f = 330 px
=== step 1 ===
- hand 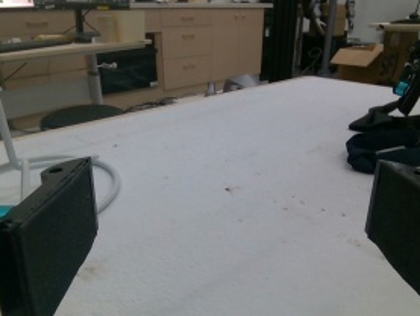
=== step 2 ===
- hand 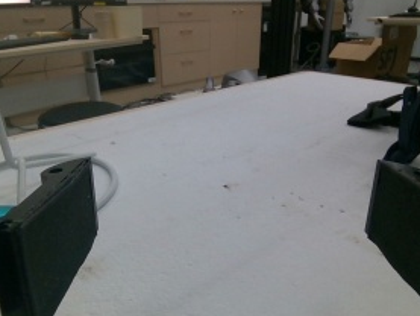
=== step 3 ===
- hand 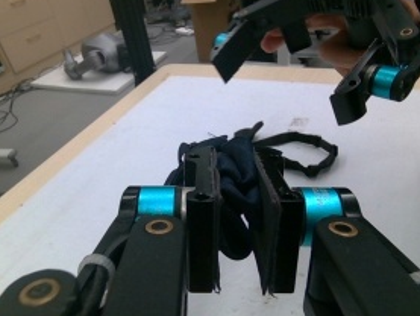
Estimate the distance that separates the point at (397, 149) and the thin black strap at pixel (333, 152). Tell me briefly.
That's roughly 9 cm.

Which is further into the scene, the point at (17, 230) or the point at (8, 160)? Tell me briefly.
The point at (8, 160) lies farther out.

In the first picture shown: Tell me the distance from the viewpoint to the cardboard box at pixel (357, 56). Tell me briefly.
224 cm or so.

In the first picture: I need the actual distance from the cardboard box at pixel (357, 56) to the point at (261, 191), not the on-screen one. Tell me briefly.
229 cm

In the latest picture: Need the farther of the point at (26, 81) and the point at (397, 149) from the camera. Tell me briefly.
the point at (26, 81)

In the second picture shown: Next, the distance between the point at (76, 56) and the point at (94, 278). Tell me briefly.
Around 197 cm, point to point.

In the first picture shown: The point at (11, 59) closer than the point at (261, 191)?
No

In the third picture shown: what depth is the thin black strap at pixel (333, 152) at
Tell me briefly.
The camera is 40 cm from the thin black strap at pixel (333, 152).

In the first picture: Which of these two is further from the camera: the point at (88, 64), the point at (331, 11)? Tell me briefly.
The point at (331, 11), by depth.

